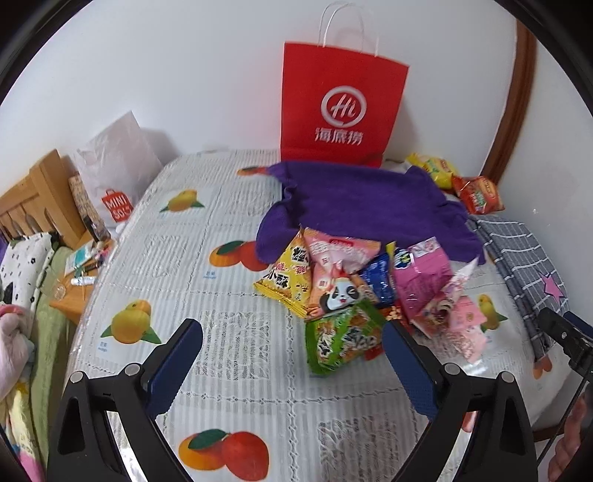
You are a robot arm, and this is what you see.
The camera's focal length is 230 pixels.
Looking at this photo, what's the depth of the spot at pixel (306, 383)? 19.3 centimetres
What's the as-the-crow-flies distance from the spot at pixel (418, 126) to the rumpled purple towel at pixel (363, 204)? 35.0 centimetres
I need to know: is the green crinkled packet at pixel (341, 339) nearer the camera than the rumpled purple towel at pixel (363, 204) is? Yes
The glossy pink bag at pixel (421, 282) and the spot at pixel (418, 126): which one is nearer to the camera? The glossy pink bag at pixel (421, 282)
Give me the range from the camera to the yellow triangular packet at pixel (287, 278). 23.8 centimetres
Report the depth value at the spot at pixel (244, 334). 22.8 centimetres
Say the depth of the counter at pixel (230, 282). 26.9 centimetres
